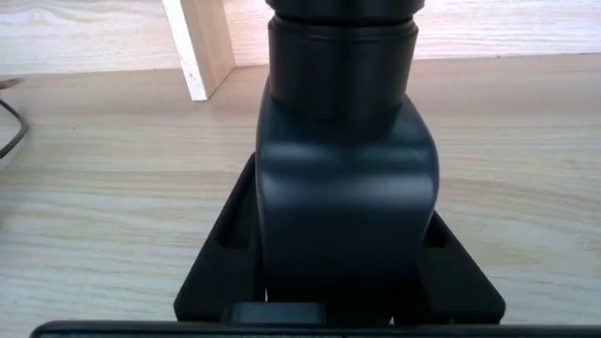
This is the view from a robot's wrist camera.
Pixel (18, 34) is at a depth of 43.0 cm.
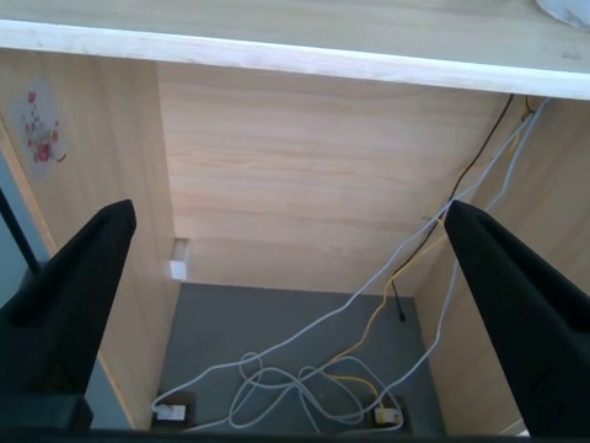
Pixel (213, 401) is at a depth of 101.4 cm.
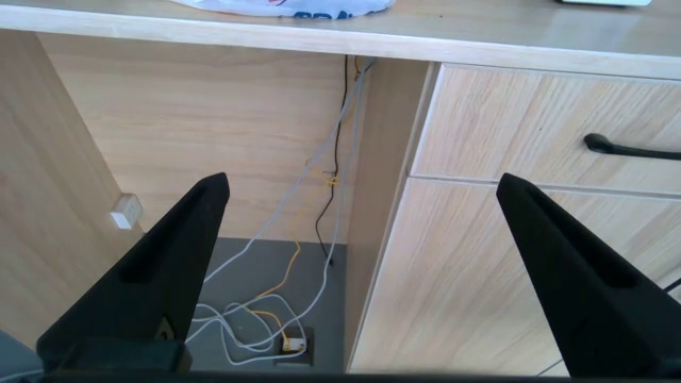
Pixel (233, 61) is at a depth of 78.8 cm.
